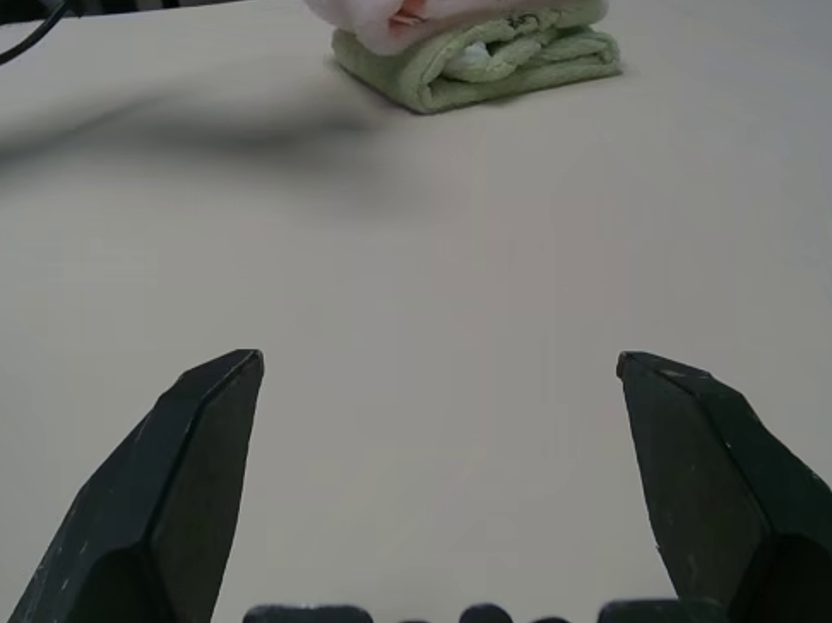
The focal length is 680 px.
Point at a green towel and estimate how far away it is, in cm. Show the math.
Location: (538, 48)
Opposite edges: (356, 76), (610, 35)
Size in the image = sqrt((610 - 356)^2 + (76 - 35)^2) = 257 px
Actual size: about 18.2 cm
Depth = focal length * actual size / size in the image = 680 * 18.2 / 257 = 48.2 cm
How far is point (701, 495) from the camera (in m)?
0.09
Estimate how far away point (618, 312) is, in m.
0.28
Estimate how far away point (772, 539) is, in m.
0.08
